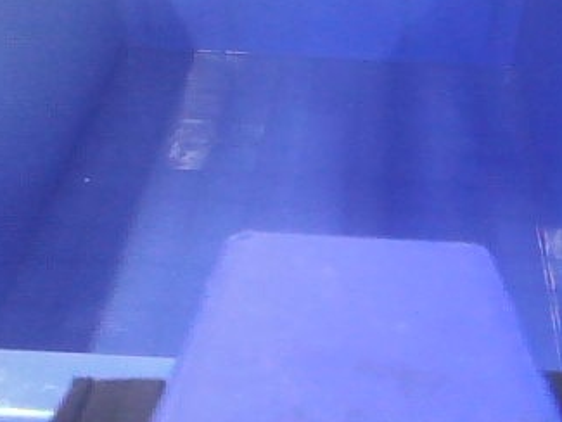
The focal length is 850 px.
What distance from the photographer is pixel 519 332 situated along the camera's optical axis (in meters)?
0.089

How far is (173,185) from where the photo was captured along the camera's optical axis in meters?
0.566

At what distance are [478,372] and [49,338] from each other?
417 mm

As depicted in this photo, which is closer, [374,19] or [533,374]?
[533,374]

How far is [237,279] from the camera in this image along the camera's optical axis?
0.337 ft

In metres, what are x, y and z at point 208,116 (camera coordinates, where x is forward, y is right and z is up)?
(0.624, -0.052, 0.069)

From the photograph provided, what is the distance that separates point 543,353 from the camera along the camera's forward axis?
44.7 centimetres

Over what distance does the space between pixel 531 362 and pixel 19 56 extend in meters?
0.467

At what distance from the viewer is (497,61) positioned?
2.187 ft

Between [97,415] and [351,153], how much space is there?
0.499 m

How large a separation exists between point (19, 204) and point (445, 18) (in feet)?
1.132

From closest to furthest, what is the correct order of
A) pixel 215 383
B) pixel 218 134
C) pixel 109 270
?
pixel 215 383 → pixel 109 270 → pixel 218 134

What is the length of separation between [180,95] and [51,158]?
127mm

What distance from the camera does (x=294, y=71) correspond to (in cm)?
66.8

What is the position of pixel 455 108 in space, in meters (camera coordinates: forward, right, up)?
(0.628, 0.130, 0.077)

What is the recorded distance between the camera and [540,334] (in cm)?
45.8

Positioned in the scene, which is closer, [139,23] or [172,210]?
[172,210]

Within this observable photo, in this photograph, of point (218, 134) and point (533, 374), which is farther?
point (218, 134)

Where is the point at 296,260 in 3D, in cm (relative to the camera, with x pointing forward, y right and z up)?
(10.8, 0.2, -0.6)

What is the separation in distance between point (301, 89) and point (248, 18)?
2.96 inches

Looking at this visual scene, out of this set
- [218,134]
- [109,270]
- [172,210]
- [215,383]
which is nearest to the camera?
[215,383]

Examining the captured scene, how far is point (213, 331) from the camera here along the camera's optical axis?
3.56 inches

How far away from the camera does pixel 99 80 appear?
637mm
